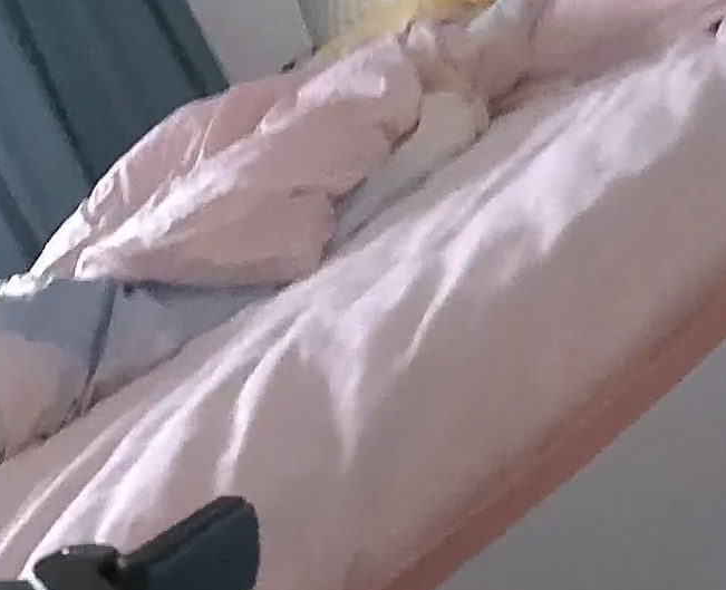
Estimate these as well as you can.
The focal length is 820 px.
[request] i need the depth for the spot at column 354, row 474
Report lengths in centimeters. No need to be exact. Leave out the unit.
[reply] 30
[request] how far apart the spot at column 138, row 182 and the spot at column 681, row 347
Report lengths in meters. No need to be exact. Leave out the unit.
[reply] 1.08
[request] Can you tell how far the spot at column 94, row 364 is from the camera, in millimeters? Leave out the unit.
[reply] 654
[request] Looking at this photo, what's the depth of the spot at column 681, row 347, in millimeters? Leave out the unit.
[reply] 321
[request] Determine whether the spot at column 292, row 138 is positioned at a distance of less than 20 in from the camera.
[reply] no
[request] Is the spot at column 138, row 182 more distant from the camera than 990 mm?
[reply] yes
